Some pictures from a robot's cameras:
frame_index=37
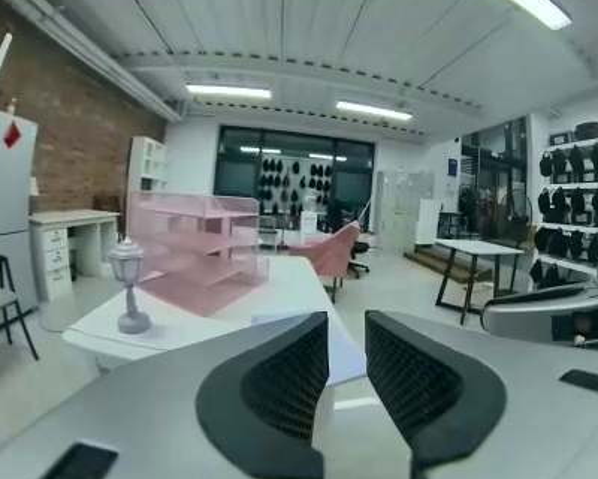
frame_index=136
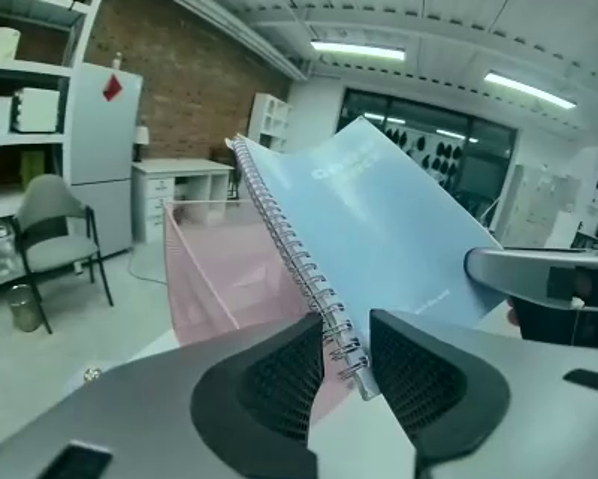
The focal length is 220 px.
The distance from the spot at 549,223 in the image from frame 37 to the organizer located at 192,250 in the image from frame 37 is 3.02 meters.
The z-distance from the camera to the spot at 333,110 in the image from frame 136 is 3.96 meters.
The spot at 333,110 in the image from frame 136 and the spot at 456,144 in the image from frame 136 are 2.55 meters apart.
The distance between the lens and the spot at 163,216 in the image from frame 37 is 0.56 meters.
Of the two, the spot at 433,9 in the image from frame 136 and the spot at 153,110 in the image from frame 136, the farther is the spot at 153,110 in the image from frame 136.
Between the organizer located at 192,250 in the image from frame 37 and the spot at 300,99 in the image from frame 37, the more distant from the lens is the spot at 300,99 in the image from frame 37.
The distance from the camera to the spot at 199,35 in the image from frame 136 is 2.07 meters.
